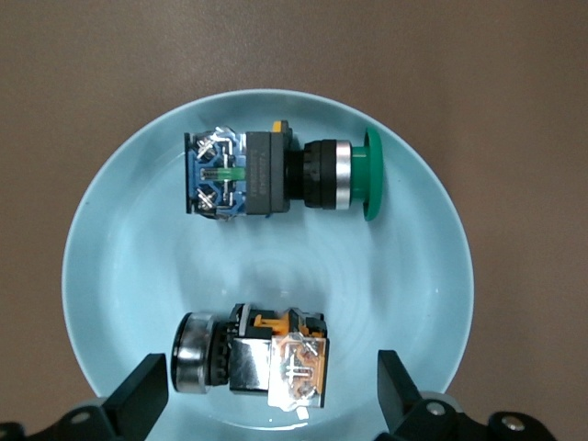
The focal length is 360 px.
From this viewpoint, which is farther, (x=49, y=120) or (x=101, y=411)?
(x=49, y=120)

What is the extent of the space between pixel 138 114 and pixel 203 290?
91 mm

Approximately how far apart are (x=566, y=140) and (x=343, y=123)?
107 mm

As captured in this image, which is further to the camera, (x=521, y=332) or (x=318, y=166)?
(x=521, y=332)

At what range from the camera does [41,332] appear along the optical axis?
187 mm

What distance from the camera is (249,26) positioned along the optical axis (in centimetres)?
16.2

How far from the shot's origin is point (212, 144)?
0.463 ft

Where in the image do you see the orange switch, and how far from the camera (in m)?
(254, 354), 0.151 m

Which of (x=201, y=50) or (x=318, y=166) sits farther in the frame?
(x=201, y=50)

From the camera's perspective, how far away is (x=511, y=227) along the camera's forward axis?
0.560 ft

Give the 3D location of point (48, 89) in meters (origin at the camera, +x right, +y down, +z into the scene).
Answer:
(-0.119, -0.064, 0.169)

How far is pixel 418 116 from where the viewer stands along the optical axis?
0.541ft

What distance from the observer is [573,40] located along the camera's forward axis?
6.23 inches

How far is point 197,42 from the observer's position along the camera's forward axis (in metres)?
0.163

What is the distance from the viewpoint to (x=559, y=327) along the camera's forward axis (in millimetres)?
177

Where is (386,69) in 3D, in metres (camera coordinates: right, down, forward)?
(0.041, -0.071, 0.162)

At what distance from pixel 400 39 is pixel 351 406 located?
0.596ft

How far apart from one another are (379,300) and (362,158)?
75 mm
